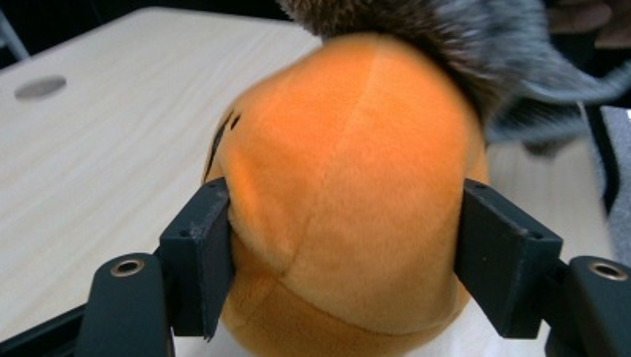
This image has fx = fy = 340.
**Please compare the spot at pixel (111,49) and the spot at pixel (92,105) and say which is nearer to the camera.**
The spot at pixel (92,105)

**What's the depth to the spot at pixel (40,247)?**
Approx. 212 mm

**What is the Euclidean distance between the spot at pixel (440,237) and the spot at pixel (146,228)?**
Approx. 197 mm

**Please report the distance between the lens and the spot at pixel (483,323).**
Approx. 171 mm

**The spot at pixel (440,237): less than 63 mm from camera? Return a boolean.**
False

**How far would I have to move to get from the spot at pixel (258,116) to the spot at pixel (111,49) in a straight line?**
Approx. 448 mm

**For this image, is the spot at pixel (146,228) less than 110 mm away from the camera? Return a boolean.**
False

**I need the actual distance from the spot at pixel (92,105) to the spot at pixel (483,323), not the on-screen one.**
Approx. 375 mm

